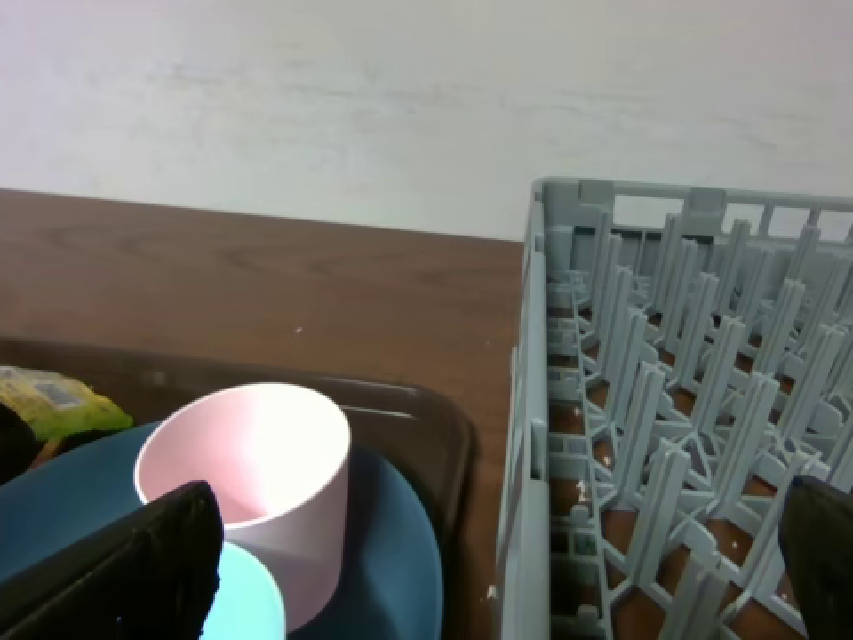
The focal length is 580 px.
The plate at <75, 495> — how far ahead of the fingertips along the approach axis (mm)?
Looks like 123 millimeters.
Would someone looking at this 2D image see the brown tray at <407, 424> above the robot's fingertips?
Yes.
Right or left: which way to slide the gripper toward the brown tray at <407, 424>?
Left!
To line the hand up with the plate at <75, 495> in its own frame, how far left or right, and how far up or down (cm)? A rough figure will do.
Aligning the claw with the plate at <75, 495> in the tool frame takes 18 centimeters to the left and 10 centimeters down.
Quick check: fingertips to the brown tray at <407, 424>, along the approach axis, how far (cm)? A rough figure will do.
Something like 23 centimeters.
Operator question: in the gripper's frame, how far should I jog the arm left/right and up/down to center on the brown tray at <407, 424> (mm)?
It's 51 millimeters to the left and 138 millimeters down in the gripper's frame.
